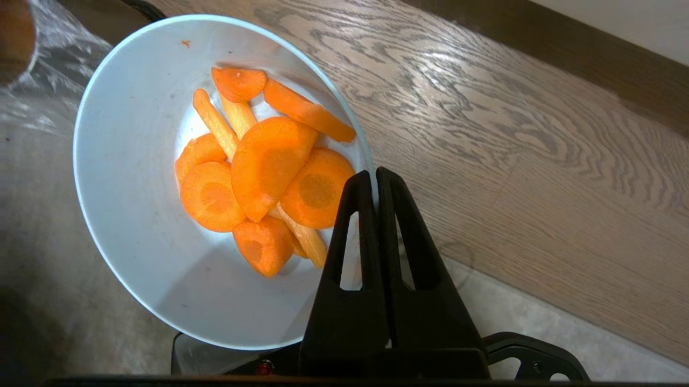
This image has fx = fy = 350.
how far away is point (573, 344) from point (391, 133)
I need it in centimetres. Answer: 60.5
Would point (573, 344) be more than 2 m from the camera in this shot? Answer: No
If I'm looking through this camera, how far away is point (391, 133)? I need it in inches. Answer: 27.8
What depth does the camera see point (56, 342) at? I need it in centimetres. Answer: 93.6
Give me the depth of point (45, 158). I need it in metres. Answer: 0.852
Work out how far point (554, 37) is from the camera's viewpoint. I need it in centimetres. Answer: 62.7
